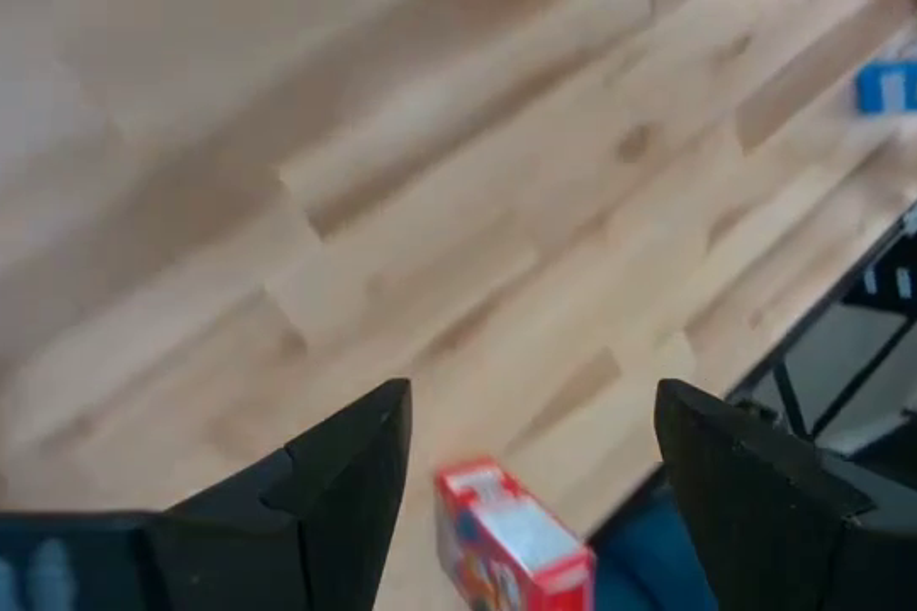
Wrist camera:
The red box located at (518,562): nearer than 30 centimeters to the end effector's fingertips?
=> Yep
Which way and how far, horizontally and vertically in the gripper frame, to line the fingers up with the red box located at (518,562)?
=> Right 0.4 centimeters; down 16.2 centimeters
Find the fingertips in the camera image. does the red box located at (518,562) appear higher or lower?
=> Lower
